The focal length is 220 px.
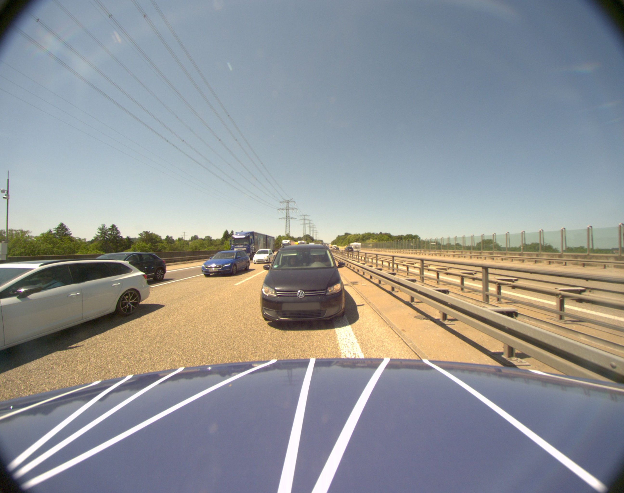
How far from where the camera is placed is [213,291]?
8804 millimetres

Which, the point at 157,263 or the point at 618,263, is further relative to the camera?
the point at 618,263

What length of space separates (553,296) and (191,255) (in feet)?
109

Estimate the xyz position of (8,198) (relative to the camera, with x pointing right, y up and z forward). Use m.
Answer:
(-16.39, 2.70, 11.77)

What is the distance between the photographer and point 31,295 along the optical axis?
3.99m

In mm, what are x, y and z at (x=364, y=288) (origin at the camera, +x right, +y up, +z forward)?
(1926, -1464, 8183)

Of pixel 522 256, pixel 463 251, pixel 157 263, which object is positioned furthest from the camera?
pixel 463 251

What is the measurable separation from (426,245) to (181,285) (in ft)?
157

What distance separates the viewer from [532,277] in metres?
12.8

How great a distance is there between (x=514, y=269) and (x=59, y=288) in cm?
2509

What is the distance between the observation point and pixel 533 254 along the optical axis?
78.2ft

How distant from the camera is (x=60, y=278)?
412cm

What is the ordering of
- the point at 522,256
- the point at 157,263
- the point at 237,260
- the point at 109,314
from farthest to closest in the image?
the point at 522,256, the point at 237,260, the point at 157,263, the point at 109,314

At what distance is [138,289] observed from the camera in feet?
18.7

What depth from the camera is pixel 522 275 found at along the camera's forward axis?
13994 millimetres

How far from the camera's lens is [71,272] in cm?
430

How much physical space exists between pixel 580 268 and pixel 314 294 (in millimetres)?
26892

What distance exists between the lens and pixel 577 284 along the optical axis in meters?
10.4

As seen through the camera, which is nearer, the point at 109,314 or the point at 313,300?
the point at 313,300

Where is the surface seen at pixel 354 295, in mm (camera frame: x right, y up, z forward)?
(1398, -1573, 7346)

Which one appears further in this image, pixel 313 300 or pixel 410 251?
pixel 410 251

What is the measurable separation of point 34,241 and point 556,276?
134 meters

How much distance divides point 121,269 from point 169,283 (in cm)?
619
